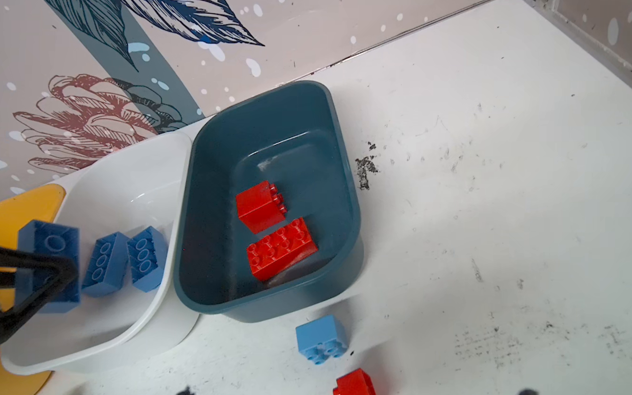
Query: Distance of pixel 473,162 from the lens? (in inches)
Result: ~12.3 inches.
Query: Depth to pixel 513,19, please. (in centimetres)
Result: ~42.1 centimetres.
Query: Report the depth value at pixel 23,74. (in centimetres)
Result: ~52.4 centimetres.
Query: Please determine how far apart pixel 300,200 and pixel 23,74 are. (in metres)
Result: ~0.457 metres.
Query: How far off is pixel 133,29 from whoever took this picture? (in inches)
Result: ~19.6 inches.
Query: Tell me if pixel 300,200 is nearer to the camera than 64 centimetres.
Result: Yes.
